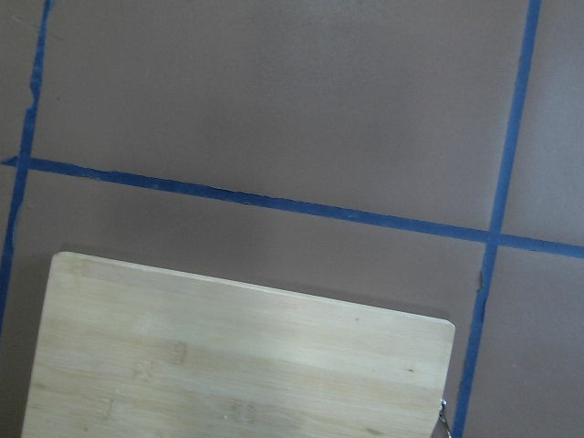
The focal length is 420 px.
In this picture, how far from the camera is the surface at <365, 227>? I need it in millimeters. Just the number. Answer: 362
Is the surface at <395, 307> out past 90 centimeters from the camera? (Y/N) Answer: N
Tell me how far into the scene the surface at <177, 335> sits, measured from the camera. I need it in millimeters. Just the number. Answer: 348
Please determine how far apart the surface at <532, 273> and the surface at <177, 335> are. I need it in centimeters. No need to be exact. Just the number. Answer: 31
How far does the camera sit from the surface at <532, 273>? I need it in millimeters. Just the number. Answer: 363
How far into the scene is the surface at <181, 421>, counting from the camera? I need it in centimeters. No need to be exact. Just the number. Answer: 35
